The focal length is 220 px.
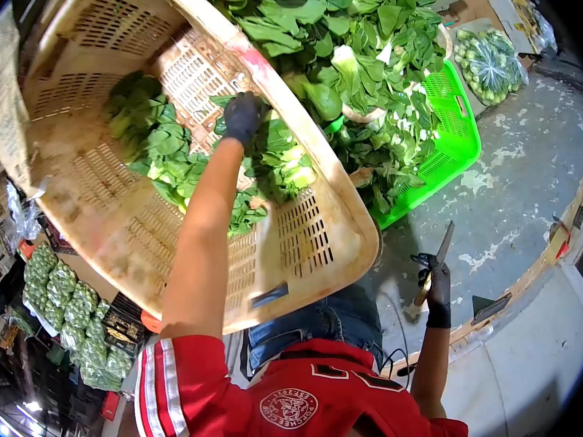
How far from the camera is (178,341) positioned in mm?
159

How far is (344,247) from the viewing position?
383 millimetres

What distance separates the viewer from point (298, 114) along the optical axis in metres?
0.213

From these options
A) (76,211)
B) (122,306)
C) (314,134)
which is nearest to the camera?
(314,134)

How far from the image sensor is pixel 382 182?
0.843 meters

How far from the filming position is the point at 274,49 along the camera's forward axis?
236mm

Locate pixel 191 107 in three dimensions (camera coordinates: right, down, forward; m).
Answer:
(-0.257, -0.295, 0.496)

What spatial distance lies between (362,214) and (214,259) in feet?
0.633

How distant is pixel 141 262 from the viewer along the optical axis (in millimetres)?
426

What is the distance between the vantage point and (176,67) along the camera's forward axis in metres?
0.427

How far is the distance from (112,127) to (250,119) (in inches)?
16.19

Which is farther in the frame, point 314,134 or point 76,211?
point 76,211

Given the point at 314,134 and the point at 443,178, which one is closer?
the point at 314,134

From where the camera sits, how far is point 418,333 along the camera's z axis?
1.834ft

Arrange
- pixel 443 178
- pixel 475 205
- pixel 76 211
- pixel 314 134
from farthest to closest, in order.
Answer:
pixel 443 178, pixel 475 205, pixel 76 211, pixel 314 134

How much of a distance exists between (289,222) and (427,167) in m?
0.797

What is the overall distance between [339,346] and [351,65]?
56.2 centimetres

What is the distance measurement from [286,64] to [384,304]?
0.788m

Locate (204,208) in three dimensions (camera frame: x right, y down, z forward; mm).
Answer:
(-114, -14, 280)

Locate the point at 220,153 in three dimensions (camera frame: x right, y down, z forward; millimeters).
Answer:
(-118, -110, 352)

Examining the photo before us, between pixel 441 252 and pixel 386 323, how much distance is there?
38.1cm

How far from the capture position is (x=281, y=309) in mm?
386
